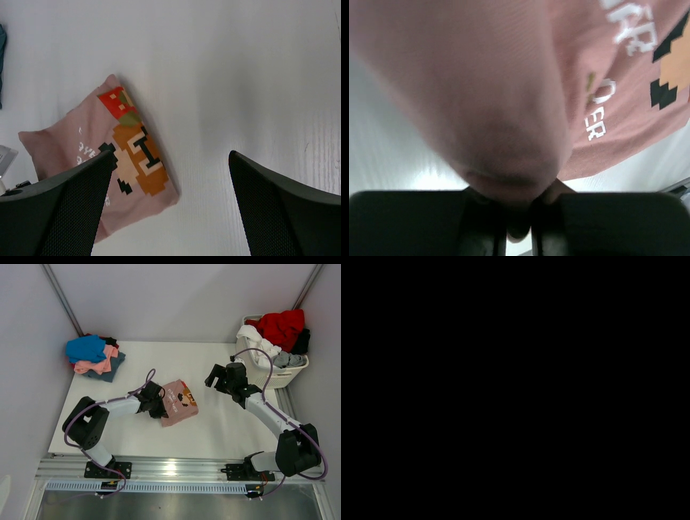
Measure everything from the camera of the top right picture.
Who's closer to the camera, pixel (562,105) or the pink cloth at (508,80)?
pink cloth at (508,80)
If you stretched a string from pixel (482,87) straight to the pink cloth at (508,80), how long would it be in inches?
0.6
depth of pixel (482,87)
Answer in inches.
4.3
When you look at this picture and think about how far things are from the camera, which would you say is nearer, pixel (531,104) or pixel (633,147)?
pixel (531,104)
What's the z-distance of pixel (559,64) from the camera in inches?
5.5
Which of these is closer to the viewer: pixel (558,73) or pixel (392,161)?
pixel (392,161)
